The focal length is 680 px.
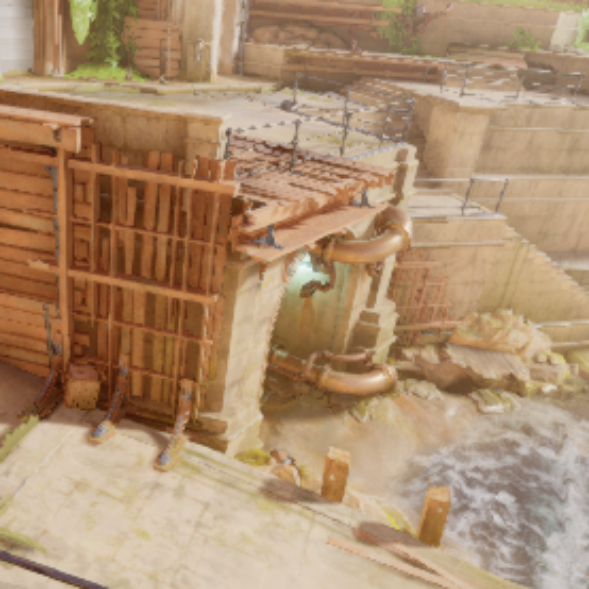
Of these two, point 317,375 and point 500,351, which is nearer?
point 317,375

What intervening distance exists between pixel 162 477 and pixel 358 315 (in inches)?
326

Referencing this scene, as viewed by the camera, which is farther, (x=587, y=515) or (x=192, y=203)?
(x=587, y=515)

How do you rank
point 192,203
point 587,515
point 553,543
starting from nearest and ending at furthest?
1. point 192,203
2. point 553,543
3. point 587,515

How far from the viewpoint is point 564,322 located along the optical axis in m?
22.9

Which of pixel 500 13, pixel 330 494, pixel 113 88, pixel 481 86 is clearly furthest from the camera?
pixel 500 13

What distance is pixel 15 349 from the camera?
12.3 m

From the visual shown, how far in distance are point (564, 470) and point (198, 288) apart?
39.7 feet

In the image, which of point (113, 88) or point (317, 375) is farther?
point (113, 88)

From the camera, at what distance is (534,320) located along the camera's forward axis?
22.4 metres

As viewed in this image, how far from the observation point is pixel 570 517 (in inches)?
669

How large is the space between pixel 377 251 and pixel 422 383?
5.76 meters

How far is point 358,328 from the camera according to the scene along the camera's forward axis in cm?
1813

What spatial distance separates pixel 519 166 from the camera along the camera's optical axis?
2343 centimetres

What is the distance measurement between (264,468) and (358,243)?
5.69 meters

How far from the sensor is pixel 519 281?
845 inches

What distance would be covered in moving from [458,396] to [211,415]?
9933mm

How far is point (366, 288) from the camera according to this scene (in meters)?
17.9

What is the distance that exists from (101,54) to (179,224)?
12895 millimetres

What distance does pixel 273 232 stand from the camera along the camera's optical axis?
1120 cm

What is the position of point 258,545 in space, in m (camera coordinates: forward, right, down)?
(10.46, -0.59, 4.02)

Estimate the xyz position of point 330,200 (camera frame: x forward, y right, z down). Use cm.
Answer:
(1241, 54, -155)

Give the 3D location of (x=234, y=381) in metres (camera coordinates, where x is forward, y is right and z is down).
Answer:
(12.59, -1.15, 1.67)
